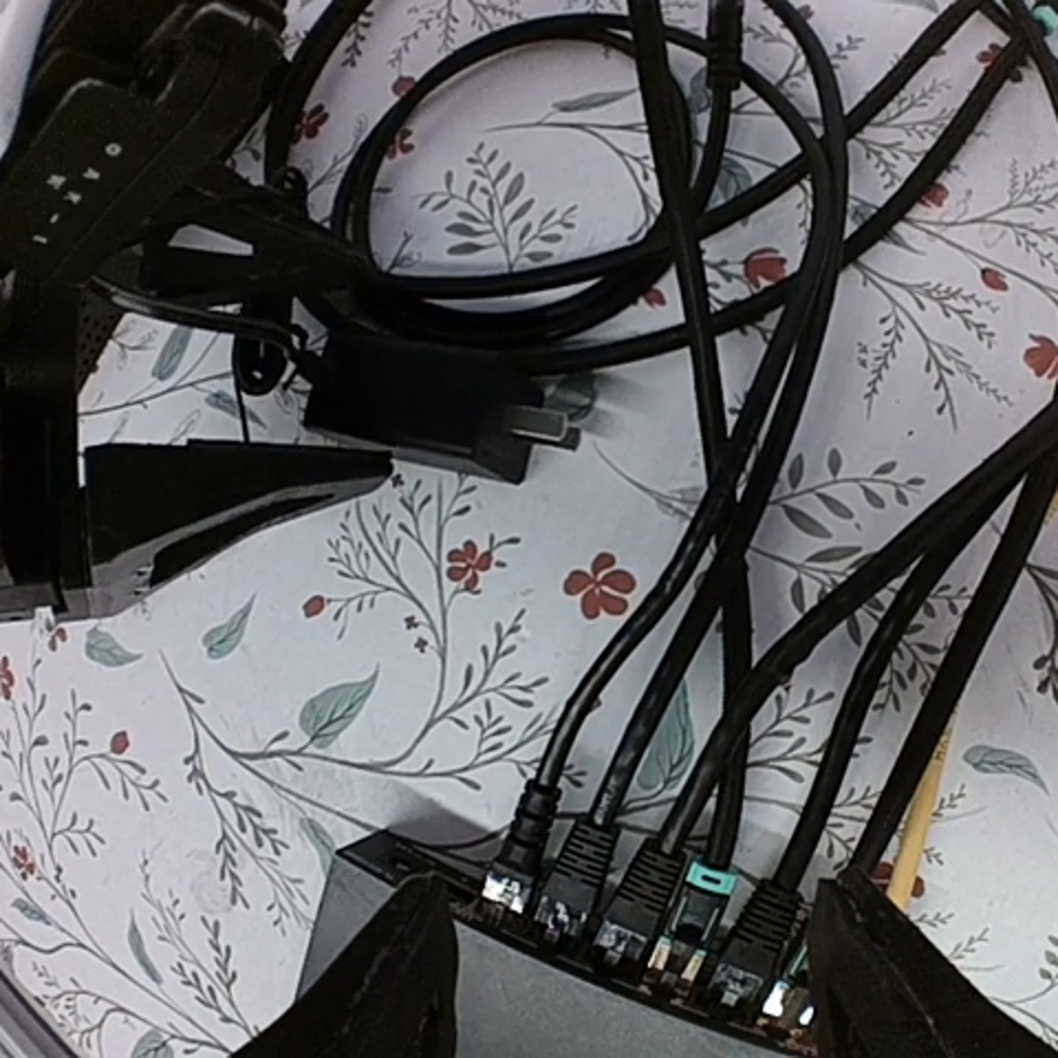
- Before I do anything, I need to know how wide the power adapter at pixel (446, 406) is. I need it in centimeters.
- About 2.9 centimeters
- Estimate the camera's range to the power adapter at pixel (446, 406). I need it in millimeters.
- About 171 millimeters
